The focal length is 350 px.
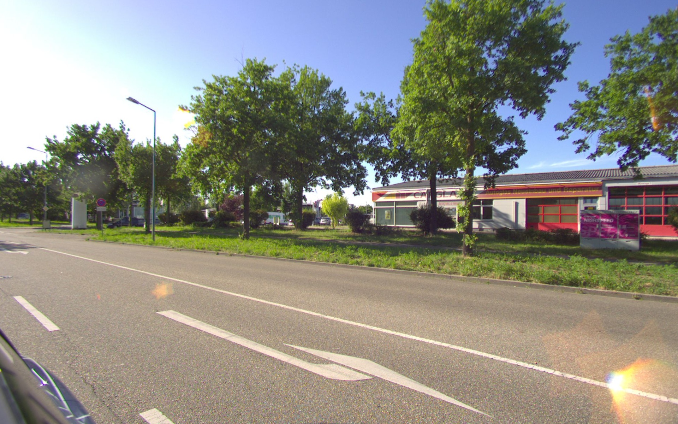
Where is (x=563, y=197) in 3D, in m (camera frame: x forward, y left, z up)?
(26.94, -17.58, 0.97)

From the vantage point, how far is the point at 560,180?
26698 millimetres

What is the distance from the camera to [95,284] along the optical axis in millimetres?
8169

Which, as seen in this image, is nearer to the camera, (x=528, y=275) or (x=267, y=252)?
(x=528, y=275)

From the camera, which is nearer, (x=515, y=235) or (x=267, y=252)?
(x=267, y=252)

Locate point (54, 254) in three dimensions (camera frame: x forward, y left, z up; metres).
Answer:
(15.72, 12.48, -1.88)

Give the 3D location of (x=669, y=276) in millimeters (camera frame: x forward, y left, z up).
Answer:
(8467, -8063, -1539)

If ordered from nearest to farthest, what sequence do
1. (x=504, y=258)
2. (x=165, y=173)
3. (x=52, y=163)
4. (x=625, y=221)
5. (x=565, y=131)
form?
(x=504, y=258) → (x=625, y=221) → (x=565, y=131) → (x=165, y=173) → (x=52, y=163)

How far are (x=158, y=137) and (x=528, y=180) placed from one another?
97.0 feet

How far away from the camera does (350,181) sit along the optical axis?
26.3 m

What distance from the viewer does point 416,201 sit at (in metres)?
34.3

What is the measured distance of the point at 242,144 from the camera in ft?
57.3

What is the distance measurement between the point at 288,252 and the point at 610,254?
12.9m

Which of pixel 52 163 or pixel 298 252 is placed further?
pixel 52 163

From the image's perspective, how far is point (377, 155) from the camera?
20.7 m

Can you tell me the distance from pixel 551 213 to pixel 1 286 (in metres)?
31.2

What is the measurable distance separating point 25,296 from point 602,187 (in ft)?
103

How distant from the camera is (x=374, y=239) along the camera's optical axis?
22.1 meters

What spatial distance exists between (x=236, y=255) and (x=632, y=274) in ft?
44.5

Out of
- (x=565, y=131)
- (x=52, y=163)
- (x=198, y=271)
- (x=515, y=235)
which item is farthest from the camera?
(x=52, y=163)

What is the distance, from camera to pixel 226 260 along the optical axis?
553 inches

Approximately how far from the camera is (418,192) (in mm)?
34037

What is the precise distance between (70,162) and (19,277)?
27.3 meters
